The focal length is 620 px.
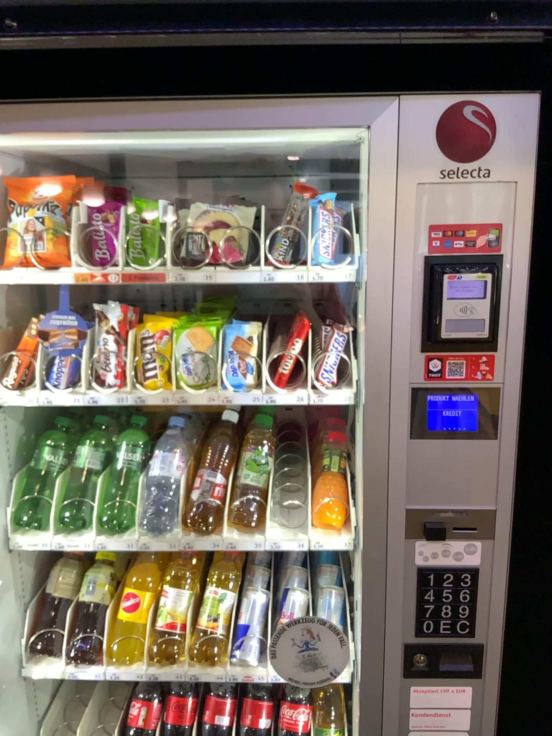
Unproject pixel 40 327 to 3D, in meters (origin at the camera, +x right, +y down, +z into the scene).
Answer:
(-0.41, -0.06, 1.08)

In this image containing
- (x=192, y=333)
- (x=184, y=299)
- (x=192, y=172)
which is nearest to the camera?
(x=192, y=333)

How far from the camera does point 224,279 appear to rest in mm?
1027

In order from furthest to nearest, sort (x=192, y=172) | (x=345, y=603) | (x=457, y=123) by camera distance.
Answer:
(x=192, y=172) > (x=345, y=603) > (x=457, y=123)

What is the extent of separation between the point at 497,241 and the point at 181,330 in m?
0.54

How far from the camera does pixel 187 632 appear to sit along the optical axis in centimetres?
125

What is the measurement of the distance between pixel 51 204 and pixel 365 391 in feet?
2.09

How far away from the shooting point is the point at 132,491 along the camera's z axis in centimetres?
120

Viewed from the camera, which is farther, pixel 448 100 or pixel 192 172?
pixel 192 172

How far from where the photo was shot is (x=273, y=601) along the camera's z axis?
50.7 inches

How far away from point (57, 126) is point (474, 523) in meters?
0.81

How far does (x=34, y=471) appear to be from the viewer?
1.16 m

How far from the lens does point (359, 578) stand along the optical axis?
37.3 inches

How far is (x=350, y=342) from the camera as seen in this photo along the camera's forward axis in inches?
40.7

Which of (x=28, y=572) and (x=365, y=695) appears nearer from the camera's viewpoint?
(x=365, y=695)

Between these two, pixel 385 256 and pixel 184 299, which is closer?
pixel 385 256

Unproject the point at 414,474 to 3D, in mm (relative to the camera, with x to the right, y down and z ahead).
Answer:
(205, 169, 912)

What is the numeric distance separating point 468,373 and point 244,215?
0.46 m

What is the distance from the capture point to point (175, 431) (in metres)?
1.32

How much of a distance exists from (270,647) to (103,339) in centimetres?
59

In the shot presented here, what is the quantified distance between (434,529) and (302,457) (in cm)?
54

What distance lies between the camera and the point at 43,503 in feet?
3.75

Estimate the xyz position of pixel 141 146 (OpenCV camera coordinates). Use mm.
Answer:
(-222, -354, 1027)
